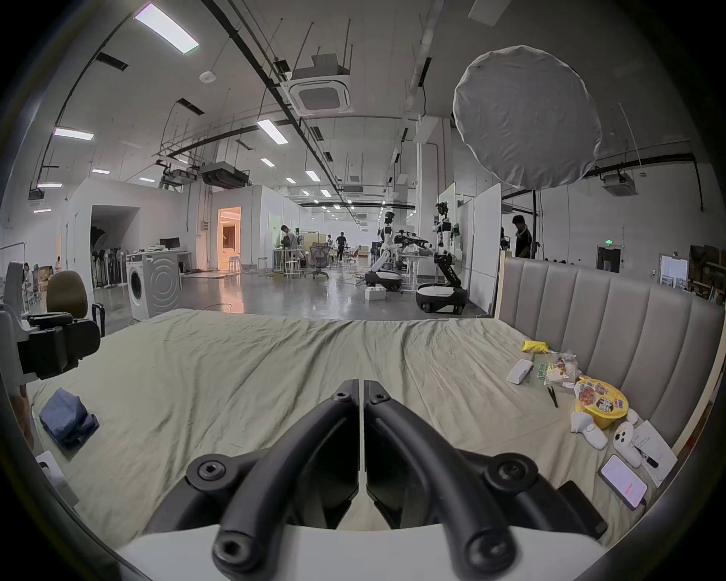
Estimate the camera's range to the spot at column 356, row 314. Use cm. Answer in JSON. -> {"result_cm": 283.8}
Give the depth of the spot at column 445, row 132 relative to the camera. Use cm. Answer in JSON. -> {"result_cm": 512.5}
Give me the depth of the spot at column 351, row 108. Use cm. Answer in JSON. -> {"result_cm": 281.3}
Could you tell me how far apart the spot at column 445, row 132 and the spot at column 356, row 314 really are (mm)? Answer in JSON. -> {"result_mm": 6254}
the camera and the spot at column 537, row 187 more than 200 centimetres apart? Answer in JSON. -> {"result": false}
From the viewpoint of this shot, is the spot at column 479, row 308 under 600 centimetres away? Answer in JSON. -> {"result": true}
